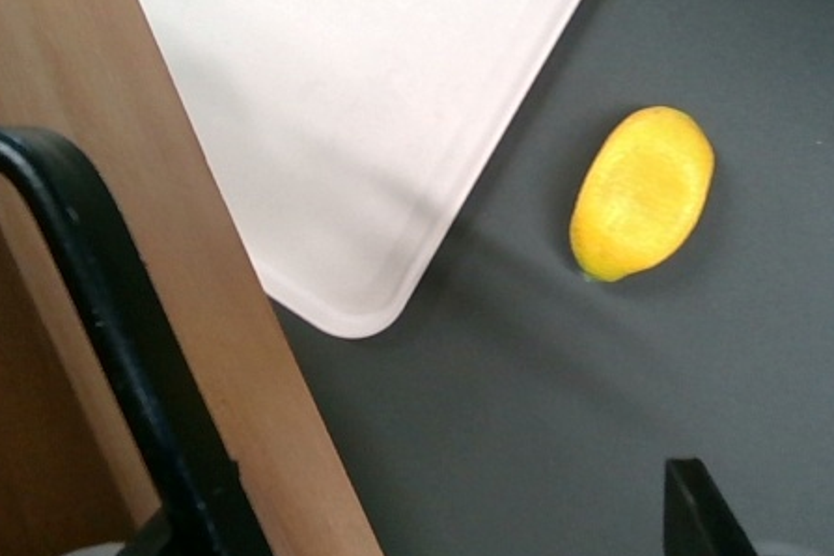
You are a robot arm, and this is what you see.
The yellow lemon near 640,193 length? Give it in m.
0.09
How far should the jaws open to grab the yellow lemon near 640,193? Give it in m.
0.05
